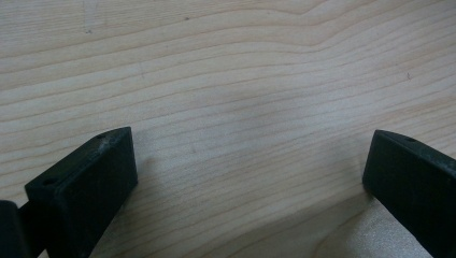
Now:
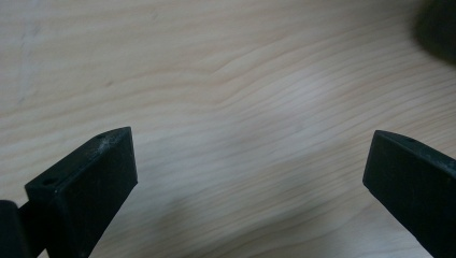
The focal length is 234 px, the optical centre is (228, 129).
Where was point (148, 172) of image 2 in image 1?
[245, 112]
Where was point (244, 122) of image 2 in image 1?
[345, 66]
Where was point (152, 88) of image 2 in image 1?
[236, 26]
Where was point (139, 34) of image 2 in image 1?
out of view
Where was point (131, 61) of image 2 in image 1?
out of view
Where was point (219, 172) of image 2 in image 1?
[325, 116]
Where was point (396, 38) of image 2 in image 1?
out of view
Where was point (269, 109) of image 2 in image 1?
[371, 55]
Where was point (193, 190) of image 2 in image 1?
[298, 134]
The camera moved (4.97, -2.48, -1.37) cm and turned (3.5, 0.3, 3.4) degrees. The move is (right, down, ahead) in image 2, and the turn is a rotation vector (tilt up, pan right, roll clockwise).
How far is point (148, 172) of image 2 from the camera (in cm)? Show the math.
Match in image 1: (245, 112)
Lens distortion: small
Without the rotation = (245, 112) rotated by (-3.5, -0.3, -3.4) degrees = (243, 125)
Shift in x = 243 - 148 = 95 px
Pixels from centre = 243 - 228 = 15 px
Depth = (focal length · move right - pixels from centre · move ahead) / shift = (234 · 4.97 - 15 · (-1.37)) / 95 = (1162.98 - (-20.55)) / 95 = 1183.53 / 95 = 12.5 cm
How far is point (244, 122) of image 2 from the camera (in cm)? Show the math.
Match in image 1: (345, 66)
Lens distortion: small
Without the rotation = (345, 66) rotated by (-3.5, -0.3, -3.4) degrees = (338, 75)
Shift in x = 338 - 244 = 94 px
Pixels from centre = 338 - 228 = 110 px
Depth = (focal length · move right - pixels from centre · move ahead) / shift = (234 · 4.97 - 110 · (-1.37)) / 94 = (1162.98 - (-150.7)) / 94 = 1313.68 / 94 = 14.0 cm
